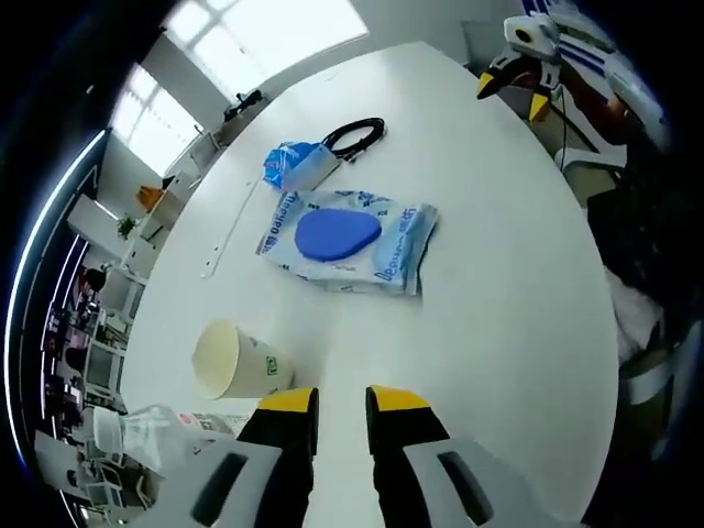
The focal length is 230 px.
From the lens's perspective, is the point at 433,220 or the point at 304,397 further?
the point at 433,220

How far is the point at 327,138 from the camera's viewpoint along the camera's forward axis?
16.07 inches

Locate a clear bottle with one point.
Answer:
(143, 431)

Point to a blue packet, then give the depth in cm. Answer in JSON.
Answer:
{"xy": [292, 167], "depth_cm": 32.3}

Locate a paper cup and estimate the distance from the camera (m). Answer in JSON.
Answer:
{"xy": [231, 361], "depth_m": 0.153}

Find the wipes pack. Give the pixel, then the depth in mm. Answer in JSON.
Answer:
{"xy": [347, 240], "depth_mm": 247}

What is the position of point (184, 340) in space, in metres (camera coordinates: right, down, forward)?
(-0.310, 0.114, 0.354)

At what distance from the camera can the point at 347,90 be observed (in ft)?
1.995

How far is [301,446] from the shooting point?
0.062 metres

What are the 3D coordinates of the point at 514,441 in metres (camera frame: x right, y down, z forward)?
(0.126, 0.122, 0.110)

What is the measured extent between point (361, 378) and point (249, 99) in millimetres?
2642

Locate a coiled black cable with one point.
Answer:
(354,136)

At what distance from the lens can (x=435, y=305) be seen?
193mm

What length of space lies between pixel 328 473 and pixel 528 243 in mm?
284

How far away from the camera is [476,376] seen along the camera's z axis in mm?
150

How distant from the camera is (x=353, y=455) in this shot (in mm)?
160

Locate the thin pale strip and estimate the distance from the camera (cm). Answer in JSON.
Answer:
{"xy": [226, 231], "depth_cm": 44.8}

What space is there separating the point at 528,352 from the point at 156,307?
2.601ft

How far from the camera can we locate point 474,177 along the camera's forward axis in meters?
0.231

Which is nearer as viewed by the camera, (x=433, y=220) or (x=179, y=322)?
(x=433, y=220)

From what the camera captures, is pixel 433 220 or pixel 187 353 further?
pixel 187 353

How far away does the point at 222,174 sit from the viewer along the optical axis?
0.728m

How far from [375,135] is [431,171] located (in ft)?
0.473
